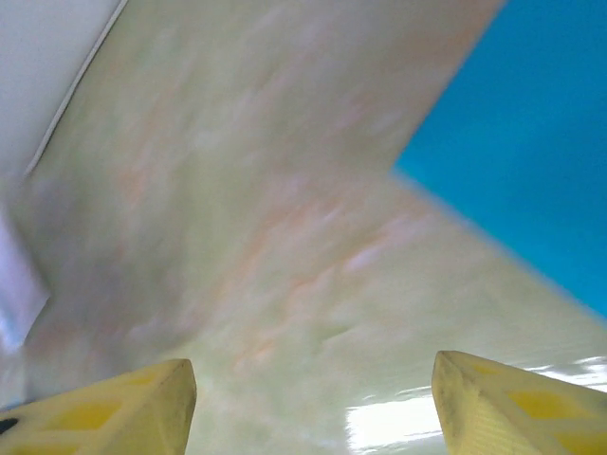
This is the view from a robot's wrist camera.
The estimated depth of point (x=514, y=63) from the camera is 127 mm.
The z-distance from the camera to point (x=475, y=14) is 131 mm.
The image puts point (x=529, y=188) at a depth of 129 mm.
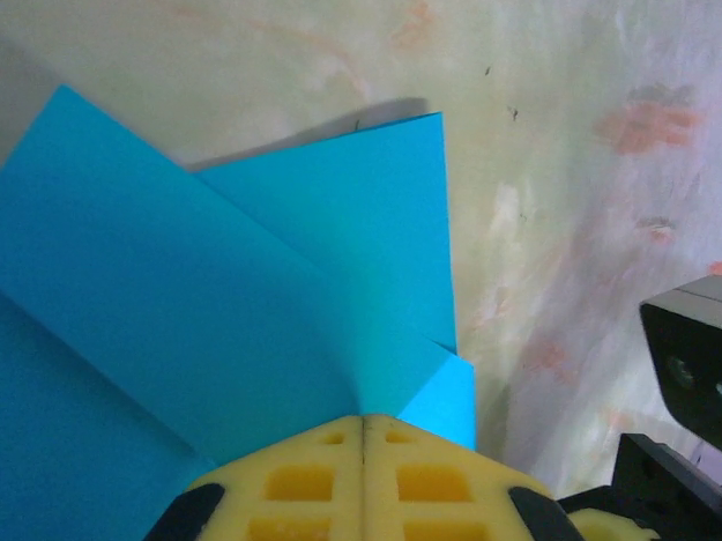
The estimated depth of point (x=712, y=256) from the camera is 372 mm.
The z-distance from the camera to point (x=304, y=227) is 74 mm.
The image puts point (x=682, y=111) at a depth of 227 mm.
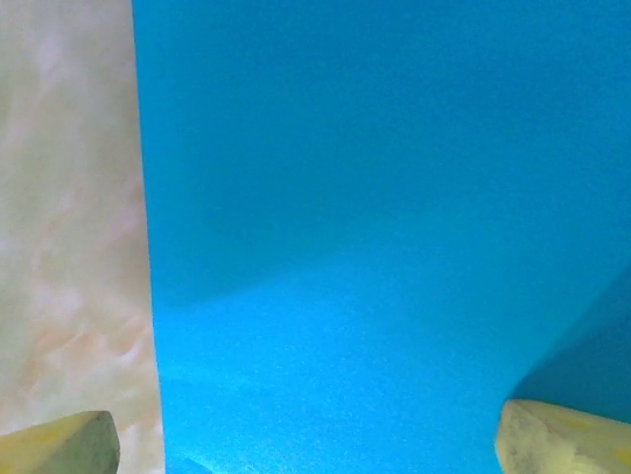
The estimated depth of point (x=490, y=151) from the camera is 78 mm.
The z-distance from the camera to point (x=135, y=356) is 126 mm.
The image puts point (x=90, y=53) at a depth of 100 mm.
